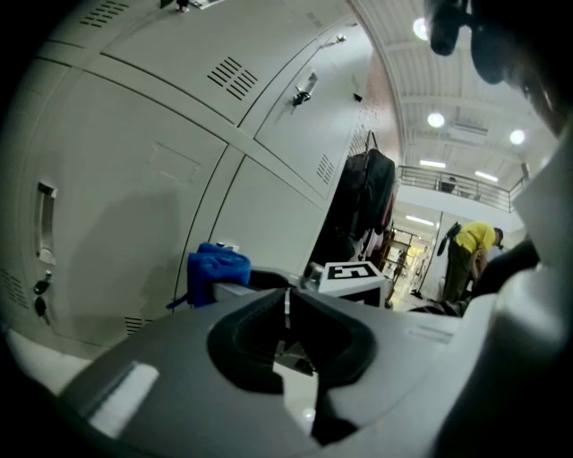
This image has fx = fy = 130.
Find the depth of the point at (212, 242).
Its depth is about 7.9 inches.
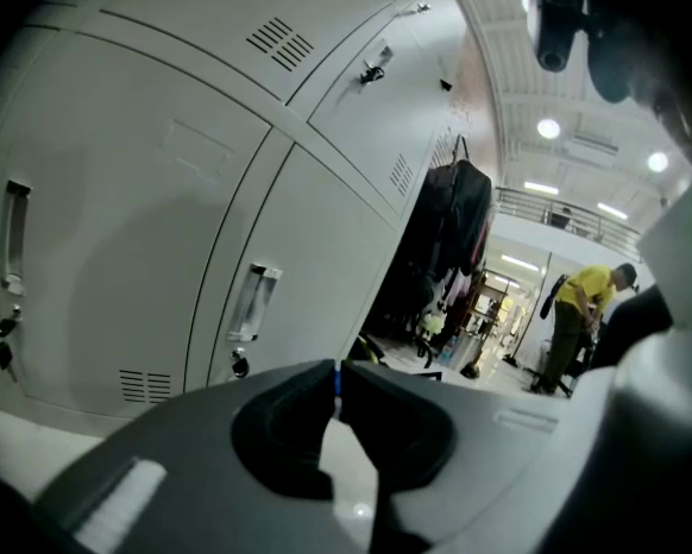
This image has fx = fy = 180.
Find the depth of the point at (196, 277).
Its depth is about 6.1 inches.
